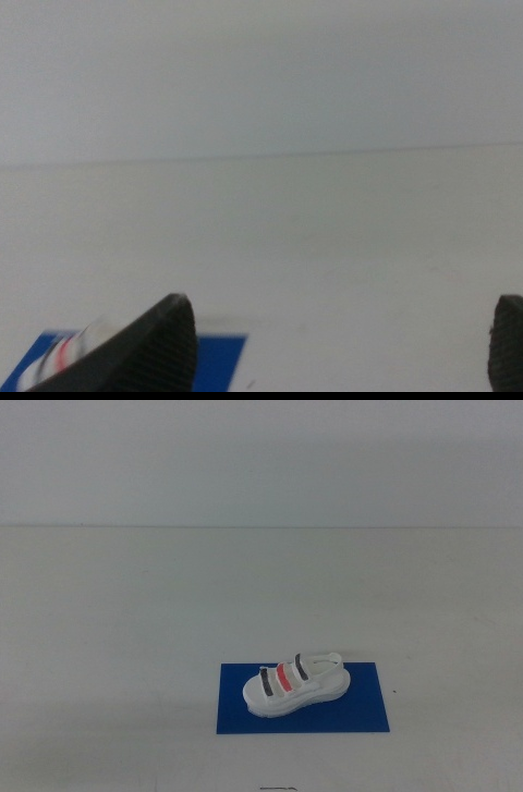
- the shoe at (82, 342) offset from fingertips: 183 mm left, 159 mm down, 209 mm forward.
